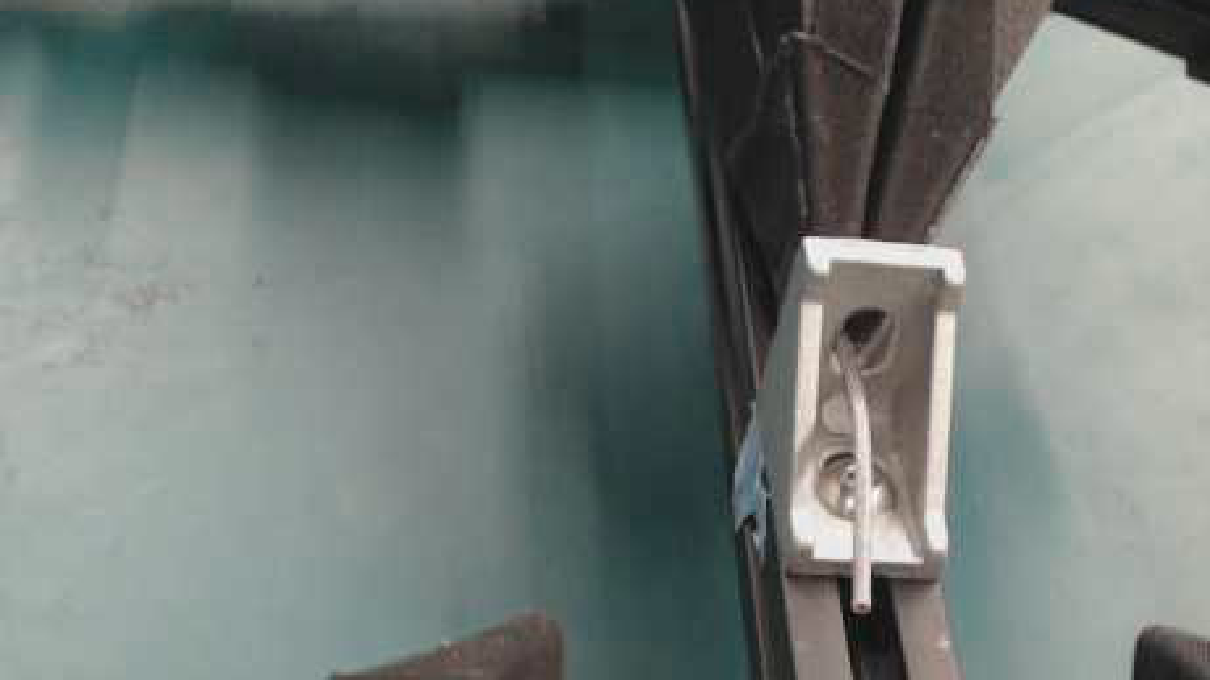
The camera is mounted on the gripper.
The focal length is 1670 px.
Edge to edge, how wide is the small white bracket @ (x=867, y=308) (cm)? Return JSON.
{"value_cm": 2.2}
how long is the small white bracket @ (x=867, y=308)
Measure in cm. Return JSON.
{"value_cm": 3.7}
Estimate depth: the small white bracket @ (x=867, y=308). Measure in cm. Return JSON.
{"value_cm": 19.3}
